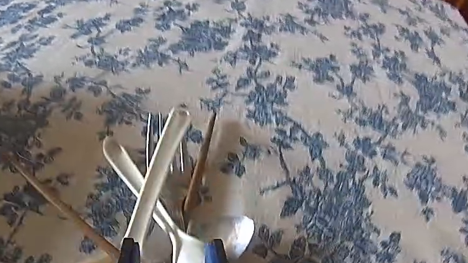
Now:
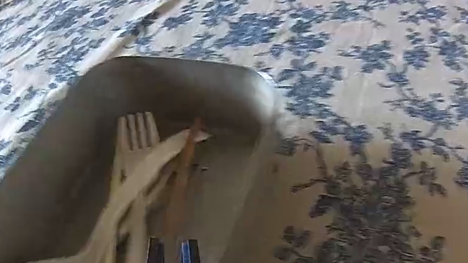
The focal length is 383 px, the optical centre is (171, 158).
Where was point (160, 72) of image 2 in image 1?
out of view
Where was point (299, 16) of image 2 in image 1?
[52, 2]
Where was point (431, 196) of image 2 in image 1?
[66, 120]
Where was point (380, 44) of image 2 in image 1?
[101, 17]
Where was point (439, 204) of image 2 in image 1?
[70, 125]
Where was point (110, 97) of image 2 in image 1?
out of view
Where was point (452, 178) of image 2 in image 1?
[94, 108]
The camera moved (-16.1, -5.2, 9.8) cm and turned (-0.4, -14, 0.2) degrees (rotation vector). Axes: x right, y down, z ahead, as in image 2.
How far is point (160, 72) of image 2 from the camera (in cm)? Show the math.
Match in image 1: out of view, so can't triangulate
Depth by eye ≈ 23.4 cm
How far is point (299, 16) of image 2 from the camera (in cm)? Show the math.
Match in image 1: (52, 2)
Lens distortion: too large to triangulate
Depth by eye ≈ 33.4 cm
